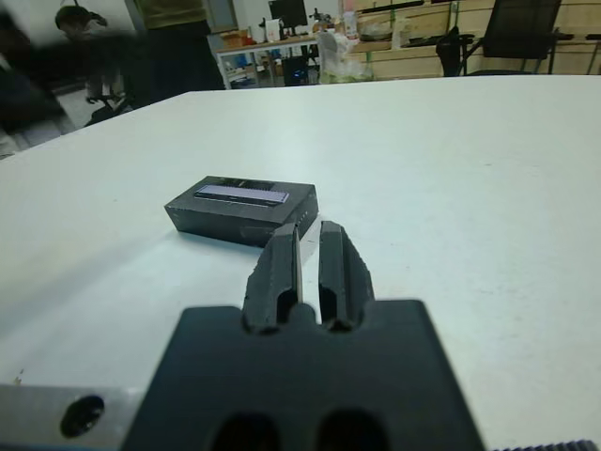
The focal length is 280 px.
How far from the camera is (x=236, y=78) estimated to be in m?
3.834

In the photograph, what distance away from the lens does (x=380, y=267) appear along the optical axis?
17.3 cm

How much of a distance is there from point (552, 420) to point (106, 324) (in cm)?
22.2

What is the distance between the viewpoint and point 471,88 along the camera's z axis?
0.482 metres

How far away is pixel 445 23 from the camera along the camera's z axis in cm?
233.9

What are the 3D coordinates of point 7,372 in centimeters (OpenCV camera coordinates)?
(-16.8, 7.3, 14.7)

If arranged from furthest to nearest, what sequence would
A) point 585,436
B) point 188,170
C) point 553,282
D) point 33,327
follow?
point 188,170, point 33,327, point 553,282, point 585,436

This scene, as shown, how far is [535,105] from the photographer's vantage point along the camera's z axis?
37.3 centimetres

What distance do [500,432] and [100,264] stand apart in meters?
0.264

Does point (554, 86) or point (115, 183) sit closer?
point (115, 183)

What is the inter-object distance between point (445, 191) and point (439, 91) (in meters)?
0.363

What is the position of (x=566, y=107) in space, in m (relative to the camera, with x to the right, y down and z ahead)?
(0.337, -0.175, 0.356)

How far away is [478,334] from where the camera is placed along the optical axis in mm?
130

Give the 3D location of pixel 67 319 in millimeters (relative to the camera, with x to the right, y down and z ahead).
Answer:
(-153, 50, 173)

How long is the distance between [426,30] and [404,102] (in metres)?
2.705

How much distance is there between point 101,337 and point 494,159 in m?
0.343

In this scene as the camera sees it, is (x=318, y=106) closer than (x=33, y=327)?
No

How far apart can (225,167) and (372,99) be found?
329 mm

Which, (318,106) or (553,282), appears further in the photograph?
(318,106)

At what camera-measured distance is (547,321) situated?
131 millimetres

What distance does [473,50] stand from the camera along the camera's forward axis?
200.9 centimetres

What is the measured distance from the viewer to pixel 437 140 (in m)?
0.320

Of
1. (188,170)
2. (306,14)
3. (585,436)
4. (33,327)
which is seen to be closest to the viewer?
(585,436)
